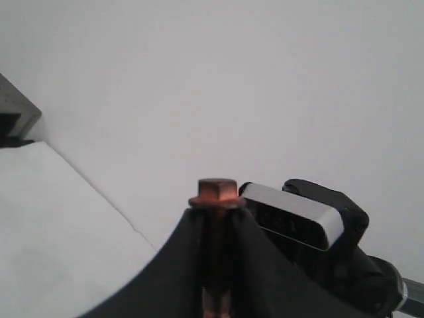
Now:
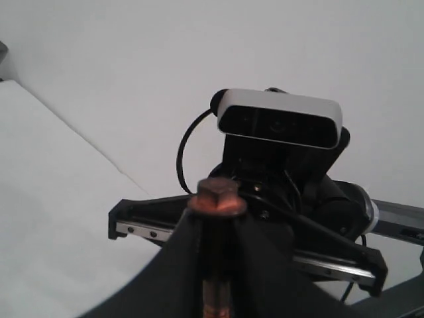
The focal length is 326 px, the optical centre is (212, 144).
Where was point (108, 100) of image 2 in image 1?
[129, 160]
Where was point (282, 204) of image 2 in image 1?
moved
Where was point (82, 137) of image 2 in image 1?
[101, 195]
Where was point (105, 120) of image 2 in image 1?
[124, 180]
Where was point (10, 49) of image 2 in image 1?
[43, 113]
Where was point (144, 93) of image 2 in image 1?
[162, 155]
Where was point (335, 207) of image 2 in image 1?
moved
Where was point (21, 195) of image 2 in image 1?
[42, 254]
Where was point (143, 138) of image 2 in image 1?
[159, 198]
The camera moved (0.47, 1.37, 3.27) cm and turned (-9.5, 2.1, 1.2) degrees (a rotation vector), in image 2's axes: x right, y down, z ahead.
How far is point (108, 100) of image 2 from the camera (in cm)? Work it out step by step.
Same point in image 1: (129, 160)
Lens distortion: small
With the camera's turn undone = (129, 160) rotated by (9.5, -2.1, -1.2) degrees = (115, 108)
Parallax in y = 108 - 100 = 8 px, too small to triangulate
Depth by eye ≈ 70.5 cm
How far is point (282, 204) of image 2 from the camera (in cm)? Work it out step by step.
Same point in image 1: it moved, so can't triangulate
Depth by eye ≈ 18.1 cm
